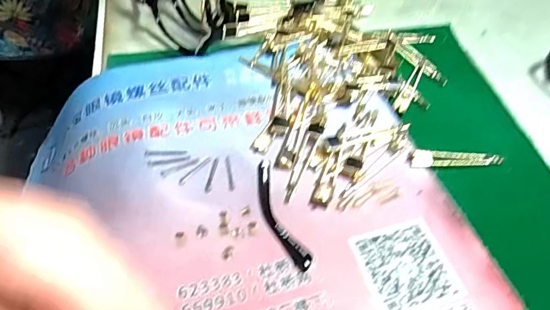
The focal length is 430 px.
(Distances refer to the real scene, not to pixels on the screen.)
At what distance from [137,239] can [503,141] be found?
0.252 metres

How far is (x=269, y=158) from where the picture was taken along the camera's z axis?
280 mm

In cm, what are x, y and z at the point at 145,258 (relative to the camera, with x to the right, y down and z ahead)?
(-7.0, 5.6, 23.3)

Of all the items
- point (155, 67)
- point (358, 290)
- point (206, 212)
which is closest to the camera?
point (358, 290)

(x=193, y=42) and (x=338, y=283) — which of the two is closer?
(x=338, y=283)

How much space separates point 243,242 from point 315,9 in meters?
0.230

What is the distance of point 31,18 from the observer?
1086mm

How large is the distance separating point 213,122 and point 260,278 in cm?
11.2

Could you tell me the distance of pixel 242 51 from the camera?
0.344 metres

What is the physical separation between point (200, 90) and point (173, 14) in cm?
9.4

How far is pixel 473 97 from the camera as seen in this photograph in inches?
13.19

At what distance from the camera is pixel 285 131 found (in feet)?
0.966

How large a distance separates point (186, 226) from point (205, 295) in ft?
0.138

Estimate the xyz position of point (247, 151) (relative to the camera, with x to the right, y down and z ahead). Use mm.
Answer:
(-18, -2, 285)

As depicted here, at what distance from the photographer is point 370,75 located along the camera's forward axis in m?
0.336

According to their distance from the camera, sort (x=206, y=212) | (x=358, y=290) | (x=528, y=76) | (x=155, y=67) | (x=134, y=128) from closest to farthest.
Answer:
1. (x=358, y=290)
2. (x=206, y=212)
3. (x=134, y=128)
4. (x=155, y=67)
5. (x=528, y=76)

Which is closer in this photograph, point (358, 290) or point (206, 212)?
point (358, 290)

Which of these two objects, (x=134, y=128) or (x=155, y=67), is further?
(x=155, y=67)

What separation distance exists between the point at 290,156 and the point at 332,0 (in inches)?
7.31

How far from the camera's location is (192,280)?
0.757 ft

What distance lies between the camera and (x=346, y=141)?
0.947 feet

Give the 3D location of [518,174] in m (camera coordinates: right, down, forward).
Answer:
(0.167, 0.013, 0.296)

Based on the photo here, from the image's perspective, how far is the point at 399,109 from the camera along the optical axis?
12.43 inches
